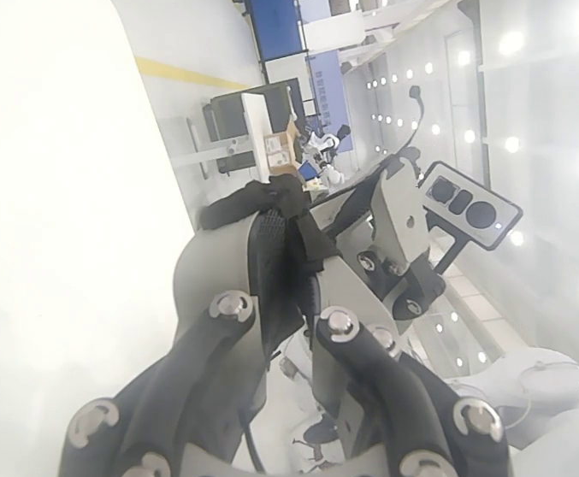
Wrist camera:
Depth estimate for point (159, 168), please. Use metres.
0.71 m
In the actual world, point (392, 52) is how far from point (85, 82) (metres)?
6.72 m
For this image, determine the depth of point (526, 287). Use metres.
5.60 m
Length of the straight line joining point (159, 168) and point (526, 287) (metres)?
6.21 m
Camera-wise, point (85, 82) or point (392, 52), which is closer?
point (85, 82)
